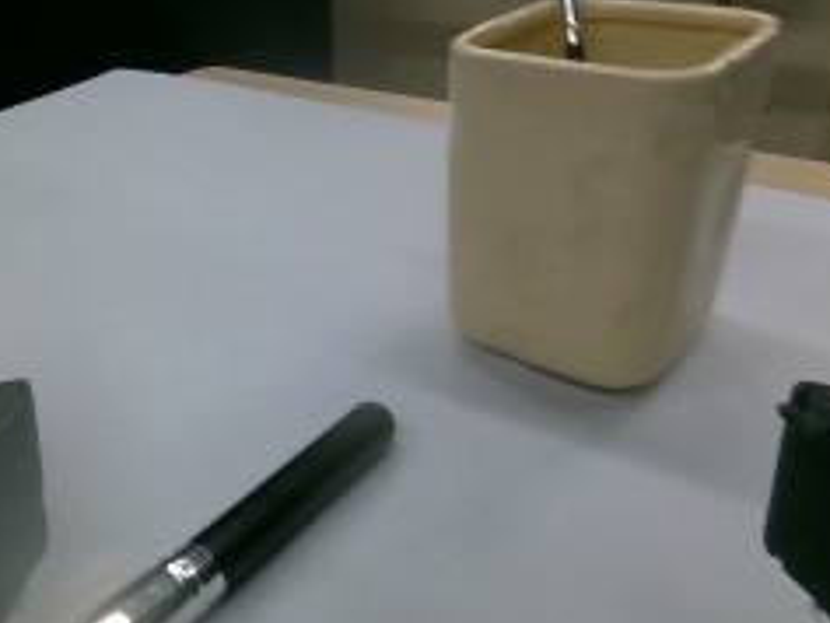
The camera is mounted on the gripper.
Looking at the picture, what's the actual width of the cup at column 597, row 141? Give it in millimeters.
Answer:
90 mm.
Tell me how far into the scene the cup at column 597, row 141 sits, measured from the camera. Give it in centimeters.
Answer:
20.8 cm.
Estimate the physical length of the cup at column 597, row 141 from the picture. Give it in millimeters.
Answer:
132 mm.
